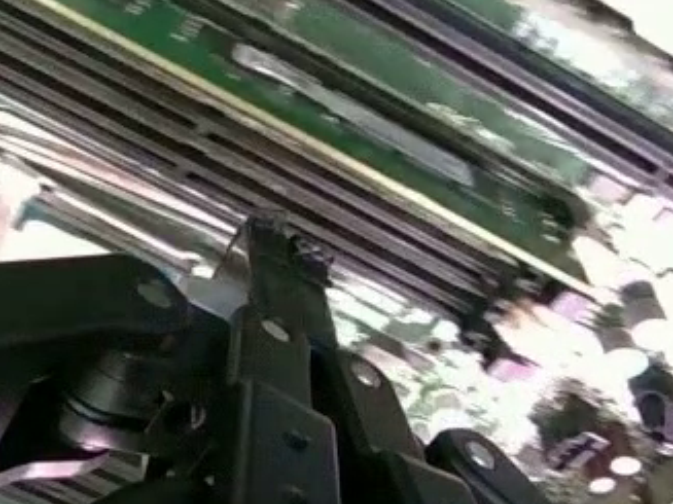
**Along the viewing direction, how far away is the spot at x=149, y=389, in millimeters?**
Around 104 millimeters.

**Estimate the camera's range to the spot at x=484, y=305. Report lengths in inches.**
The camera is 7.2 inches from the spot at x=484, y=305.

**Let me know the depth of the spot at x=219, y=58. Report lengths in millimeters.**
Depth: 139 millimeters.

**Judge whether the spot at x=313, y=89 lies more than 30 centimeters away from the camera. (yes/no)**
No.

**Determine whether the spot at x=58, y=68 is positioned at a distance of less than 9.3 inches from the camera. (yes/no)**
Yes.

